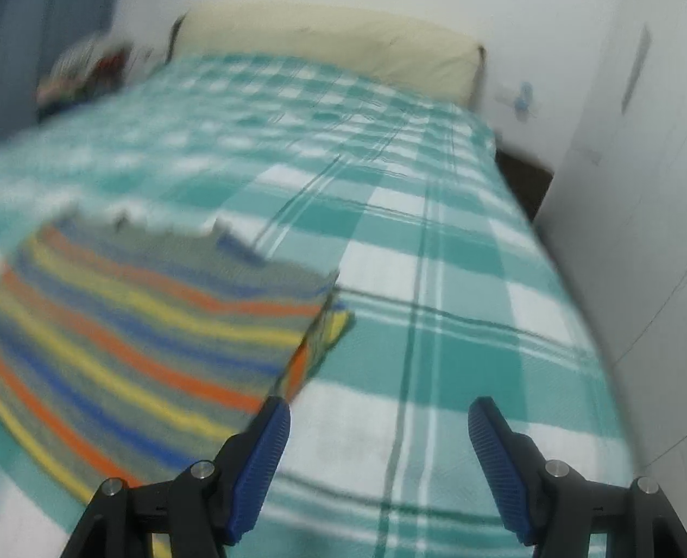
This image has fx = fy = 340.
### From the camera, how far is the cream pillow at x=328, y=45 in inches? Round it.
Close to 50 inches.

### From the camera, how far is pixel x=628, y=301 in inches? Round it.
Close to 34 inches.

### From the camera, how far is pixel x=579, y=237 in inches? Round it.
Close to 49 inches.

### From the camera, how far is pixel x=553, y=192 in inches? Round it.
Close to 62 inches.

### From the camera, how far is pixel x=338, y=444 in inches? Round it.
Close to 7 inches.

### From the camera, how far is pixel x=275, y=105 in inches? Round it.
Close to 42 inches.

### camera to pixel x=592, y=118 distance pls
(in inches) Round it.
Estimated at 48 inches.

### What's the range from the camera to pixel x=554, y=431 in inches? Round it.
Pixel x=554, y=431 sits about 8 inches away.

